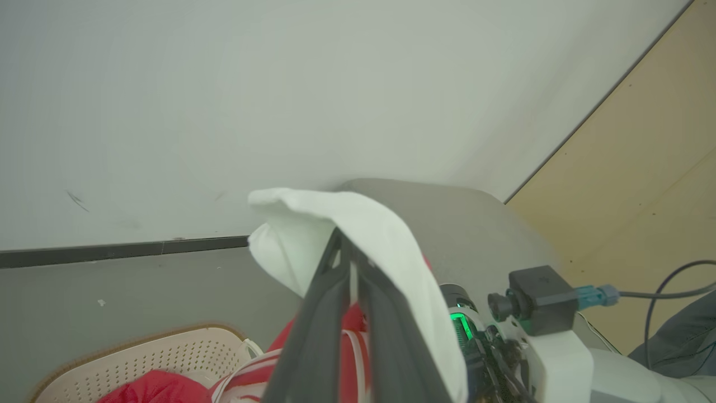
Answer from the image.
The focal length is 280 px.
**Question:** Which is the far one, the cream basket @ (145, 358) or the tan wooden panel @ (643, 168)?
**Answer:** tan wooden panel

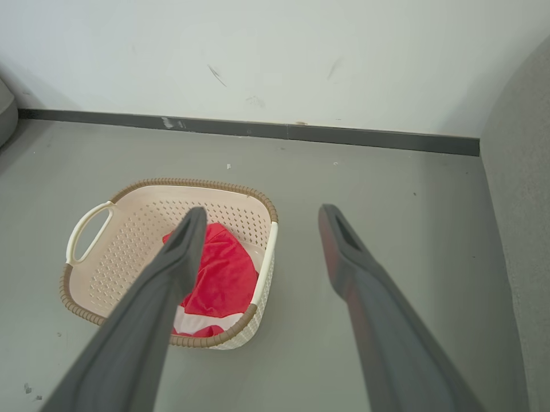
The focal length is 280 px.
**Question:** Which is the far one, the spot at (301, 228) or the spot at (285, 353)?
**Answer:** spot at (301, 228)

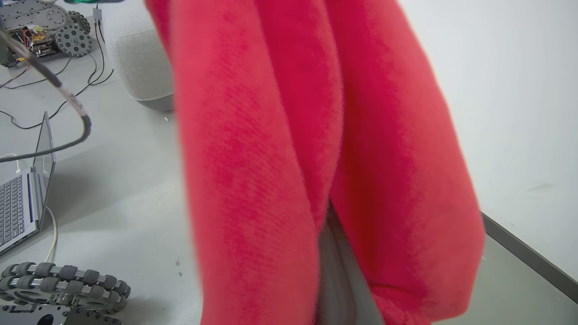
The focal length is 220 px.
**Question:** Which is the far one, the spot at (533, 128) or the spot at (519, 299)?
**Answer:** spot at (519, 299)

